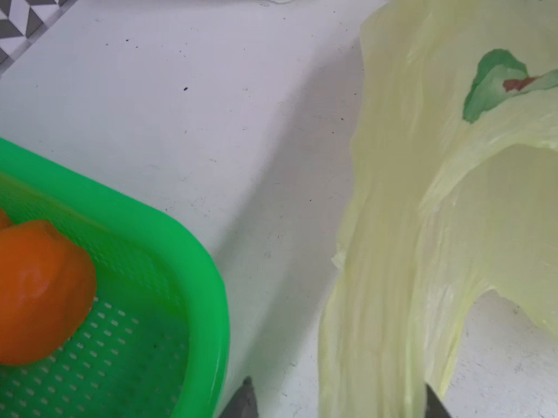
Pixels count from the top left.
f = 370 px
From where this photo was taken, how far away is pixel (23, 323)? Use a full sentence.
The depth of pixel (23, 323) is 20cm.
From where this photo was taken, how far away is pixel (59, 231)? Use a full sentence.
The depth of pixel (59, 231) is 22cm.
From where this photo was taken, how far away is pixel (122, 212)? Use a full sentence.
The depth of pixel (122, 212) is 18cm.
From where this photo was taken, how far away is pixel (97, 356)? Use a full sentence.
The depth of pixel (97, 356) is 25cm.
From where this photo was taken, how far away is pixel (258, 219)? Use a full sentence.
The depth of pixel (258, 219) is 28cm.
